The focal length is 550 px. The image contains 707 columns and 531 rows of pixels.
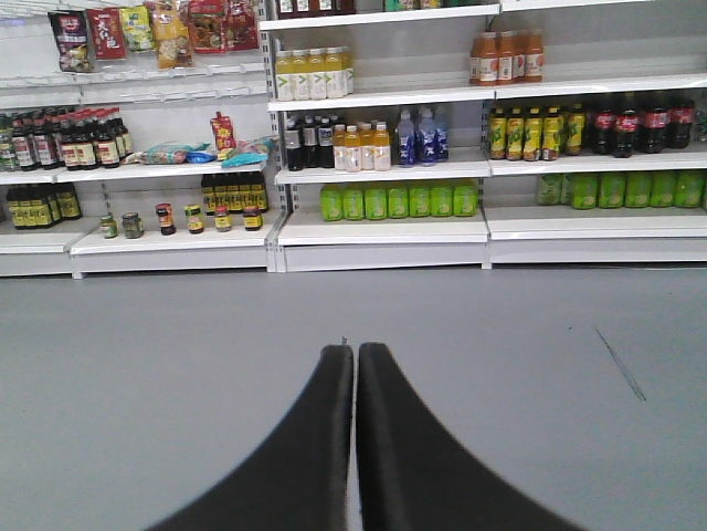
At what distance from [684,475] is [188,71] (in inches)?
90.92

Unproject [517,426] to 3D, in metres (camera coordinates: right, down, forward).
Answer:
(0.428, 0.458, 1.415)

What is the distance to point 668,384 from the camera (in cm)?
153.0

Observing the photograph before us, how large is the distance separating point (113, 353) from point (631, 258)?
1975 mm

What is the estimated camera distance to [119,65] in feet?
8.15

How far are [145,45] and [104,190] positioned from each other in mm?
751

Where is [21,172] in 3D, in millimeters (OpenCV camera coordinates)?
(-1459, -340, 2443)

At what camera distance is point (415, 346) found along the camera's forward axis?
1.78 metres

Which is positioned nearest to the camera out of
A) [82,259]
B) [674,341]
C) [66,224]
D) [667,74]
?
[674,341]

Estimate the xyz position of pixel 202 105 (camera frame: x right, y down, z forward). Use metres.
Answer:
(-0.691, -0.666, 2.553)

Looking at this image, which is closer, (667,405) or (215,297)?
(667,405)

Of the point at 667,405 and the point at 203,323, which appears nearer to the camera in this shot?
the point at 667,405

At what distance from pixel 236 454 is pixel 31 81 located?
6.929 ft

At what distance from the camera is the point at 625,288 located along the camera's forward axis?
6.700ft

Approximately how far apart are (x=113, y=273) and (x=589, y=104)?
7.161 ft

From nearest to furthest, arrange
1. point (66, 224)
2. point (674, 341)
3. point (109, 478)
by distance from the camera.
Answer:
point (109, 478), point (674, 341), point (66, 224)

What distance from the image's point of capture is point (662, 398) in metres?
1.47

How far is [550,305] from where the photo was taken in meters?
1.96

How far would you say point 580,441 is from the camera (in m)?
1.35

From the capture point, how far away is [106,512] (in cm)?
121.0

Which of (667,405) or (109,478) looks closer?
(109,478)

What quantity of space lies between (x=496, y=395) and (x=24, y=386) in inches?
56.97

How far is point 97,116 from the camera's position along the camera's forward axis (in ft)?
7.90
